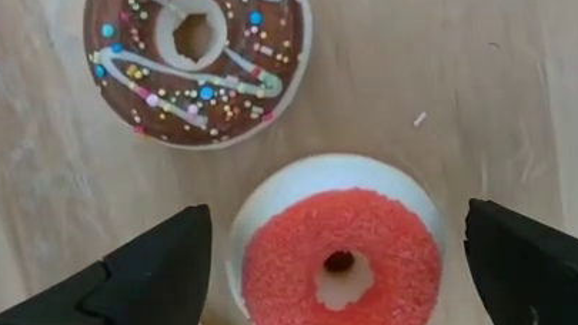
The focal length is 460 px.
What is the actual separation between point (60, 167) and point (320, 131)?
6.5cm

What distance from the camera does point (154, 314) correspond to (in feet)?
0.245

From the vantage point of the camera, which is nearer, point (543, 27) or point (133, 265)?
point (133, 265)

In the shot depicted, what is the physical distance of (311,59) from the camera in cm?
10.9

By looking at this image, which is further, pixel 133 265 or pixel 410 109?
pixel 410 109

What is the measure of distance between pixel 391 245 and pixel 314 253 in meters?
0.015

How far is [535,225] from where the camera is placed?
0.089 metres

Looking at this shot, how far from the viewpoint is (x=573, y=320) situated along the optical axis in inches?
2.82

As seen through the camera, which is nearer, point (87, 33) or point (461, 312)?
point (87, 33)

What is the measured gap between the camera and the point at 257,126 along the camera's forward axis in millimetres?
98

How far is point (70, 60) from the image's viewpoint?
10.8 cm

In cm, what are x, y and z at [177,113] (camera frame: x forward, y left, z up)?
(9.3, 2.2, 1.0)

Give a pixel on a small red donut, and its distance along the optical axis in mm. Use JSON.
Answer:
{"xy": [341, 275], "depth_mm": 101}

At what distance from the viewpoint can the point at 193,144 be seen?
98mm

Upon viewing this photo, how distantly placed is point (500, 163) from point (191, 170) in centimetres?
7.6

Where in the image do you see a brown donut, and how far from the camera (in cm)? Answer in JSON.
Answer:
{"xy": [199, 30], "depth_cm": 9.9}

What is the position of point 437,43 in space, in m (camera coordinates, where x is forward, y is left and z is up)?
(0.108, -0.035, 0.028)

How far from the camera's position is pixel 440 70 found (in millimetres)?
109

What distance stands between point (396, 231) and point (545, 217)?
51 mm
